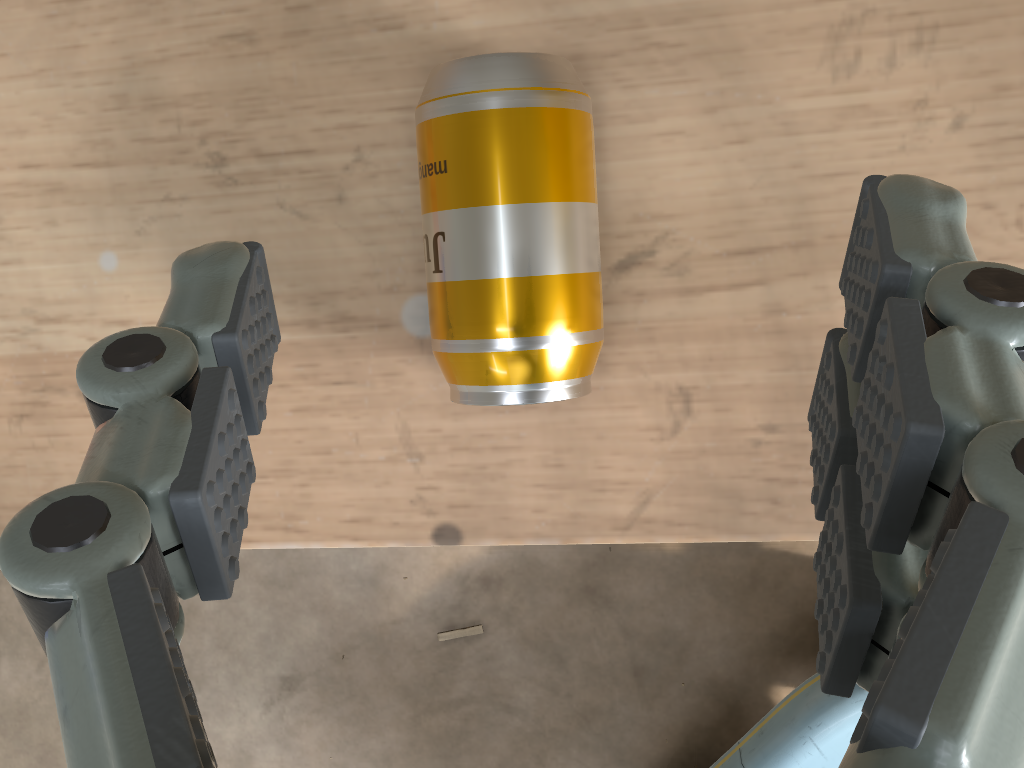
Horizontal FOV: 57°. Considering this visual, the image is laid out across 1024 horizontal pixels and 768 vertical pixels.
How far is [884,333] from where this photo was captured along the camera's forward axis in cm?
10.6

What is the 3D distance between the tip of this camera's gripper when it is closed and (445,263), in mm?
129

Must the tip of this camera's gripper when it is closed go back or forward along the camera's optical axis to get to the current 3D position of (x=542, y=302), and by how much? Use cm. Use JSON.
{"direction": "forward", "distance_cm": 11.9}

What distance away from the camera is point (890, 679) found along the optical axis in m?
0.07

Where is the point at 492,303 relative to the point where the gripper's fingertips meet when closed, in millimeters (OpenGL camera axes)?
(-11, 12, -118)

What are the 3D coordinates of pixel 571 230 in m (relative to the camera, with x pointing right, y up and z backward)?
(0.017, 0.043, -0.267)

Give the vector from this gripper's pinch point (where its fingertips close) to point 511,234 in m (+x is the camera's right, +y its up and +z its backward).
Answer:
(-0.005, 0.031, -0.116)

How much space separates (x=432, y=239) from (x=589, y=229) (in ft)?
0.15

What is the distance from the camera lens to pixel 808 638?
1.20 m

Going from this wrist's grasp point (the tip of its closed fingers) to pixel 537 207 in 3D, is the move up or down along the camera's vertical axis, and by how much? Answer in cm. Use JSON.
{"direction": "up", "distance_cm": 3.8}

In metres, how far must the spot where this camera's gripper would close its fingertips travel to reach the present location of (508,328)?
0.12

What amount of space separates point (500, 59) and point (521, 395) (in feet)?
0.30

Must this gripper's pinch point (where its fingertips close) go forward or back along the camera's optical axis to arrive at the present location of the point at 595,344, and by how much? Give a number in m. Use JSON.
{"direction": "forward", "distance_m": 0.133}

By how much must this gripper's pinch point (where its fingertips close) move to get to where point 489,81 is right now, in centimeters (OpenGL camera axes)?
(-1.1, 7.2, -11.3)

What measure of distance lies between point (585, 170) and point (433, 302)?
58 millimetres

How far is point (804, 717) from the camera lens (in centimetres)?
96.0

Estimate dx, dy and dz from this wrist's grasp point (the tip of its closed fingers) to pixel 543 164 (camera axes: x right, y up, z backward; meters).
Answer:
(0.003, 0.050, -0.115)

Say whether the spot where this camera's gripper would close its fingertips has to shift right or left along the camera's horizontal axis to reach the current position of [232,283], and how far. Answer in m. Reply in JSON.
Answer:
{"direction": "left", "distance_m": 0.045}

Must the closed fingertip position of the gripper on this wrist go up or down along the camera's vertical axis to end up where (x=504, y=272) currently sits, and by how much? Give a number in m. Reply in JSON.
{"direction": "up", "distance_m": 0.020}

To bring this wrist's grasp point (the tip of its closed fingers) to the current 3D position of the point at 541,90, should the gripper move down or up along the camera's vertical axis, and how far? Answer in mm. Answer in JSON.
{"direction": "up", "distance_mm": 70}
